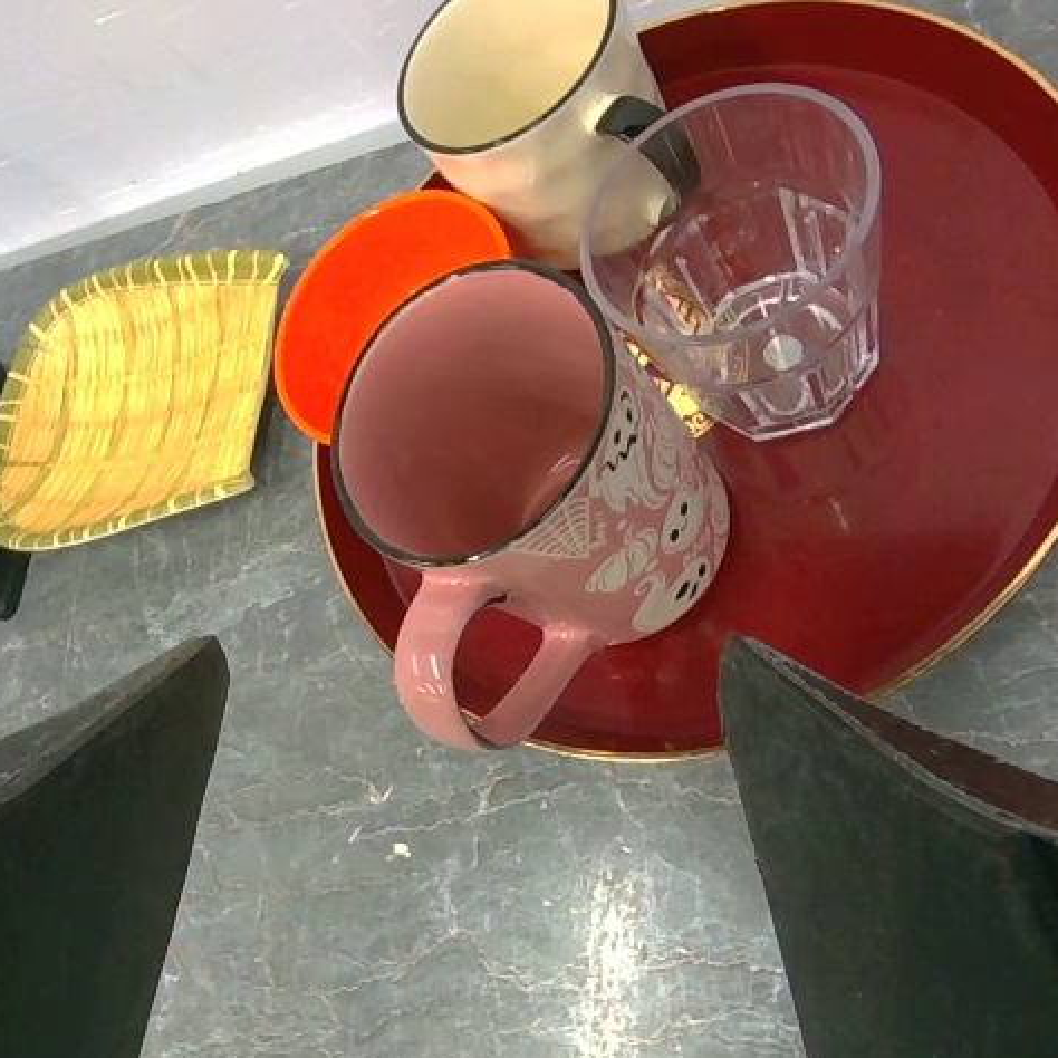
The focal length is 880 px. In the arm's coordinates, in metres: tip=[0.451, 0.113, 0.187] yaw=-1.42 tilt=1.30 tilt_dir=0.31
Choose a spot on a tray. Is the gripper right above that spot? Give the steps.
Tray: pixel (1023, 447)
Spot straight below the gripper: (701, 764)
Offset right in the picture: about 0.106 m
Offset up in the picture: about 0.090 m
Picture right, in the arm's axes = (cos(yaw), sin(yaw)) = (cos(-1.42), sin(-1.42)) = (0.150, -0.989)
Picture up, in the arm's axes = (-sin(yaw), cos(yaw)) = (0.989, 0.150)
Move = offset right * picture right + offset up * picture up = 0.106 * (0.150, -0.989) + 0.090 * (0.989, 0.150) = (0.105, -0.091) m
New position = tip + move = (0.451, 0.113) + (0.105, -0.091) = (0.556, 0.022) m
Distance to move = sqrt(0.105^2 + (-0.091)^2) = 0.139 m
Lined up (within 0.02 m)? 0.139 >= 0.02, so no
